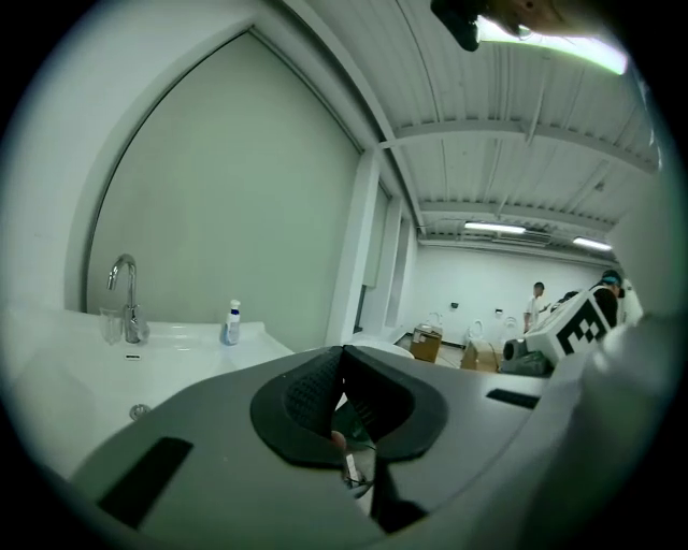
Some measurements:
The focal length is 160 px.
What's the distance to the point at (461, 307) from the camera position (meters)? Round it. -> Relative to the camera, the point at (461, 307) sits at a depth of 3.20m.
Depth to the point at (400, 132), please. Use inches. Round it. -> From the viewpoint of this photo, the point at (400, 132) is 52in away.
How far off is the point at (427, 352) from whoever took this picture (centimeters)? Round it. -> The point at (427, 352) is at a depth of 225cm.
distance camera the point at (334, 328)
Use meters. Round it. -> The point at (334, 328) sits 1.35m from the camera.
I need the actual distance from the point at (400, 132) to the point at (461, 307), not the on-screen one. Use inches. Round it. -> A straight line from the point at (400, 132) to the point at (461, 307) would be 144in long.
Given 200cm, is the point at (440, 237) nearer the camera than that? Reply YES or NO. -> NO.
